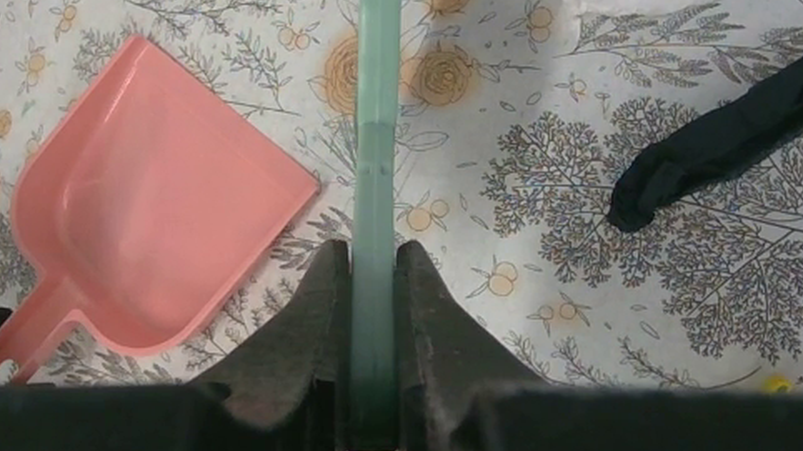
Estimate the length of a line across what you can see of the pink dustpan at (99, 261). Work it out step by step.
True size ≈ 17.2 cm
Endpoints: (16, 363), (228, 107)
Size in pixels = √((228 - 16)² + (363 - 107)²) = 332 px
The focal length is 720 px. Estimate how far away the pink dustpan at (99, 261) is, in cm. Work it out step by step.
Depth = focal length × true size / size in pixels = 720 × 17.2 / 332 = 37.3 cm
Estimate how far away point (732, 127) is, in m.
0.27
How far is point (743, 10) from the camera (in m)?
0.30
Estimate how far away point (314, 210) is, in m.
0.35
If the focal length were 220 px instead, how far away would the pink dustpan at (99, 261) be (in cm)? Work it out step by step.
Depth = focal length × true size / size in pixels = 220 × 17.2 / 332 = 11.4 cm
